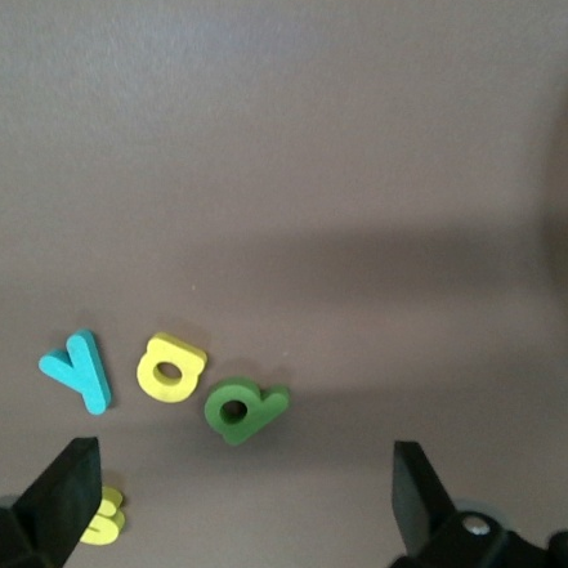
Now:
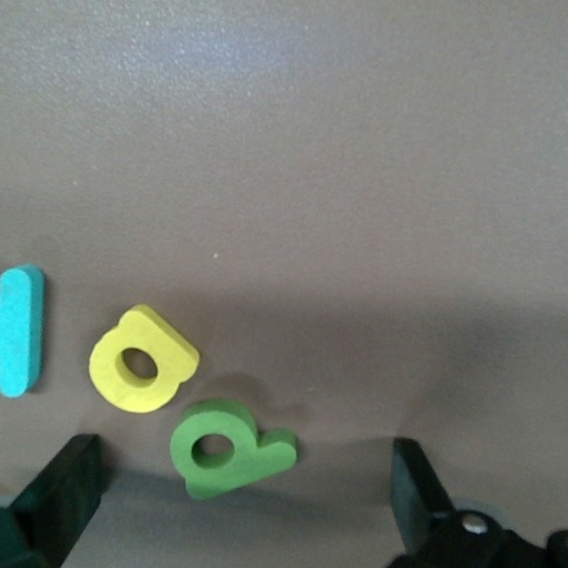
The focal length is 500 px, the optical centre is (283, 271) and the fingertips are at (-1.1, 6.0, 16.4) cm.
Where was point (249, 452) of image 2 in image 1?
[257, 406]
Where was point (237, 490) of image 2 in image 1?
[259, 431]
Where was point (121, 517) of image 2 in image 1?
[192, 469]
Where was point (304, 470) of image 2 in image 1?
[299, 407]
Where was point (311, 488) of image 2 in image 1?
[308, 417]
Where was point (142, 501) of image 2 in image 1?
[201, 455]
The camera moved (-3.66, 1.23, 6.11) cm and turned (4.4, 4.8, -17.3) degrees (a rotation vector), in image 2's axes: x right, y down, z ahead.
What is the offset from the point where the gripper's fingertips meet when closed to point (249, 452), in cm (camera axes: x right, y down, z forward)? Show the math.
Match in image 1: (257, 406)
Lens distortion: small
Corrected for the turn = (257, 406) rotated by (-4.4, -4.8, 17.3) degrees = (168, 429)
Disparity in x = 168 - 249 = -81 px
Pixels from centre = 168 - 283 = -115 px
Depth = (focal length * move right - pixels from centre * move ahead) / disparity = (500 * (-3.66) - (-115) * 6.11) / (-81) = (-1830 - (-702.65)) / (-81) = -1127.35 / (-81) = 13.9 cm
Right of the camera = (x - centre x) * depth / focal length = (249 - 283) * 13.9 / 500 = -0.9 cm
Down from the camera = (y - centre y) * depth / focal length = (452 - 271) * 13.9 / 500 = 5.0 cm
Offset = (right, down, depth) - fingertips = (-0.9, 5.0, 13.9) - (-1.1, 6.0, 16.4) = (0.2, -1.0, -2.5) cm
Between the fingers? maybe
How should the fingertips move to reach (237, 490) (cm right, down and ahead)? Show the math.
Match in image 1: (259, 431)
Lens distortion: small
Corrected for the turn = (259, 431) rotated by (-4.4, -4.8, 17.3) degrees = (162, 455)
Disparity in x = 162 - 237 = -75 px
Pixels from centre = 162 - 283 = -121 px
Depth = (focal length * move right - pixels from centre * move ahead) / disparity = (500 * (-3.66) - (-121) * 6.11) / (-75) = (-1830 - (-739.31)) / (-75) = -1090.69 / (-75) = 14.5 cm
Right of the camera = (x - centre x) * depth / focal length = (237 - 283) * 14.5 / 500 = -1.3 cm
Down from the camera = (y - centre y) * depth / focal length = (490 - 271) * 14.5 / 500 = 6.4 cm
Offset = (right, down, depth) - fingertips = (-1.3, 6.4, 14.5) - (-1.1, 6.0, 16.4) = (-0.2, 0.4, -1.9) cm
Between the fingers? yes
